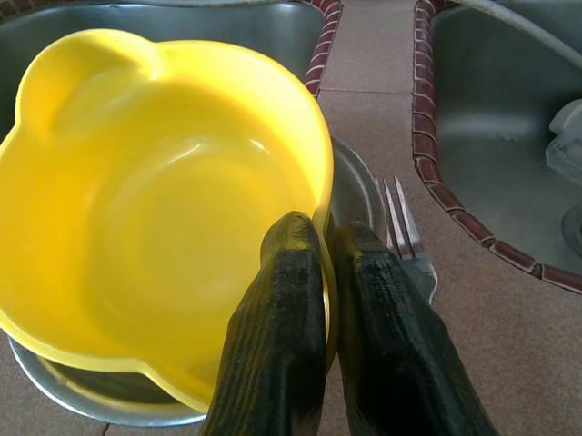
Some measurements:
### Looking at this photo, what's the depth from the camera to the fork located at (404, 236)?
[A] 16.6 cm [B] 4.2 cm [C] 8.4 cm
[A]

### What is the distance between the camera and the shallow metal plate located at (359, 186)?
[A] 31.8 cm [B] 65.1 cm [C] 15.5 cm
[C]

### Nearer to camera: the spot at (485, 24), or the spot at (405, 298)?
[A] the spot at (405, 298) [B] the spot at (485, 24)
[A]

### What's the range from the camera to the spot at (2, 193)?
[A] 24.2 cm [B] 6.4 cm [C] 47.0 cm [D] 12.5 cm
[D]

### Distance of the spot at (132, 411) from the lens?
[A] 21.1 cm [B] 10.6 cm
[B]

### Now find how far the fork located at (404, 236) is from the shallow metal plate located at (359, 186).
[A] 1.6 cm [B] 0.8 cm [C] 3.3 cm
[C]

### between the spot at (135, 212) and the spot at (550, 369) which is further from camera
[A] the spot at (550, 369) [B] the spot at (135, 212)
[B]

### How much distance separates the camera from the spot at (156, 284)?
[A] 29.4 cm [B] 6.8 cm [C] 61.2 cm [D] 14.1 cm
[D]

